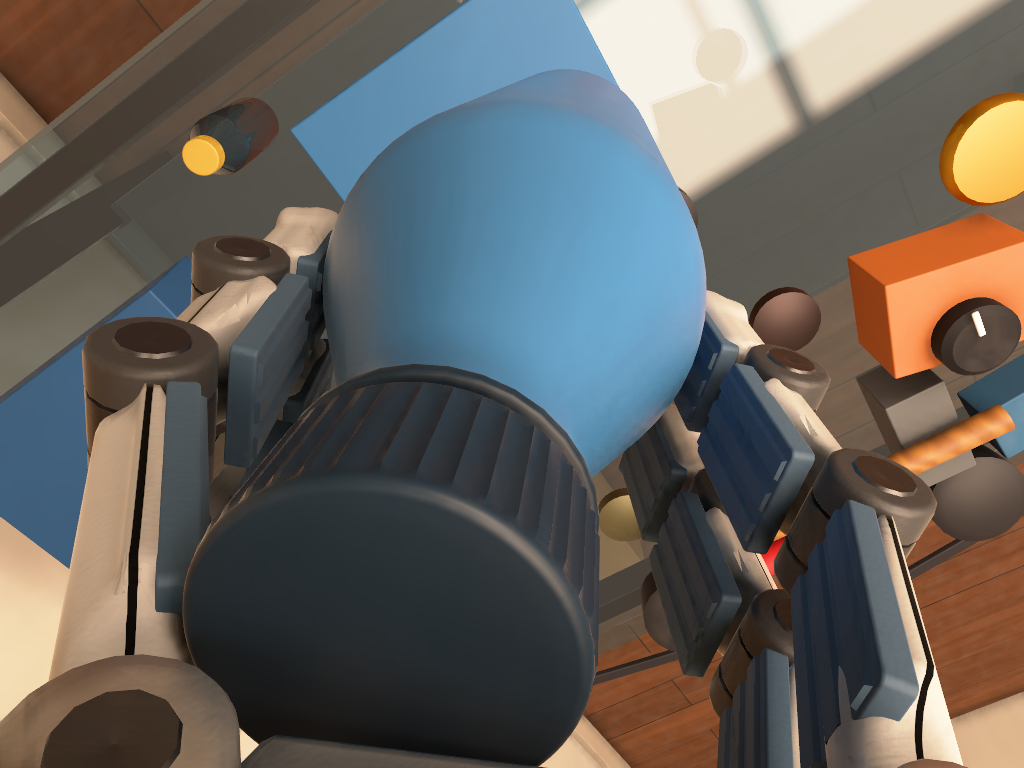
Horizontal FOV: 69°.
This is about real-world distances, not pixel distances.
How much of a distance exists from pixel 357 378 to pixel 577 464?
0.84 inches

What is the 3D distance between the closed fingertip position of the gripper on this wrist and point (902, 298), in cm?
62.6

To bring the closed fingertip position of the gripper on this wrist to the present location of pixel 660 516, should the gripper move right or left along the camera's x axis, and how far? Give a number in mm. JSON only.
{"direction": "right", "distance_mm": 33}

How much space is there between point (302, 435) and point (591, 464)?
0.042 m

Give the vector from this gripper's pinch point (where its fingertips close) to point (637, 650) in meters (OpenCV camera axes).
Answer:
(0.347, 0.728, 1.887)

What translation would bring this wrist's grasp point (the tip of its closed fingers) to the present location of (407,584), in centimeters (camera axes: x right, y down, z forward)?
(-0.5, 1.2, -9.7)

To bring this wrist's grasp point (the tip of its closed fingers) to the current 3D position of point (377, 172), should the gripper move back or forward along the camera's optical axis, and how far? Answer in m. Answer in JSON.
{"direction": "back", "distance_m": 0.033}

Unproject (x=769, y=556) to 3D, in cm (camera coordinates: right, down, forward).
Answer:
(30.3, 20.3, 87.3)

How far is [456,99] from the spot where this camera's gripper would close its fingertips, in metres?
0.497

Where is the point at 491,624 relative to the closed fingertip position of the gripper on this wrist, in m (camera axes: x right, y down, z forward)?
(0.001, 0.015, -0.096)

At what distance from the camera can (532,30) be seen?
56.7 cm

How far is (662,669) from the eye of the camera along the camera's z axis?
207.5 centimetres

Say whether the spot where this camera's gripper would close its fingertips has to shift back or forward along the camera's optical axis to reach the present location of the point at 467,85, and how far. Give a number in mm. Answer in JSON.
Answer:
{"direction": "forward", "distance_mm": 435}

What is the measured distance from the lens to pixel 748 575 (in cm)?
12.5

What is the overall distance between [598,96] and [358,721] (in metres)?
0.147

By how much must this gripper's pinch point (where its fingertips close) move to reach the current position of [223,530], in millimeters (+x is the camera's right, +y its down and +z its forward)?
(-18, 9, -97)

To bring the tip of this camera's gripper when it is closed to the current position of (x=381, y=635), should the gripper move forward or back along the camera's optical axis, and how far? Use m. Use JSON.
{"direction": "back", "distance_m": 0.094}

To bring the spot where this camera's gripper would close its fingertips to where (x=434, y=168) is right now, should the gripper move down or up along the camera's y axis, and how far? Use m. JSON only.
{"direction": "up", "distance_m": 0.032}

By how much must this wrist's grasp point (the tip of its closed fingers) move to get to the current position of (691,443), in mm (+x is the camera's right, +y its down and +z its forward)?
(41, 11, 8)

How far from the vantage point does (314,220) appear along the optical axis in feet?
0.453
